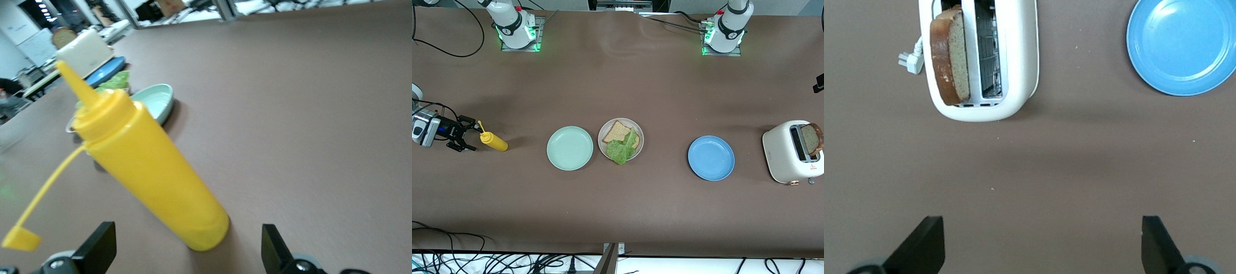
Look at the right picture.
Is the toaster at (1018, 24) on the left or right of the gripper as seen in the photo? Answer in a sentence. In this image, the toaster at (1018, 24) sits on the gripper's left.
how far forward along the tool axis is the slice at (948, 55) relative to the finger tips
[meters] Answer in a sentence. The axial distance from the jaws to the slice at (948, 55) is 0.20 m.
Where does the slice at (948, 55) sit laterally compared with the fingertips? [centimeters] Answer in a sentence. The sideways correction needed to align the end effector with the slice at (948, 55) is 11 cm left.
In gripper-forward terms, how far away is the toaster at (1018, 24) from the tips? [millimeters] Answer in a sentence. Along where the gripper points, the separation between its tips and the toaster at (1018, 24) is 269 mm.
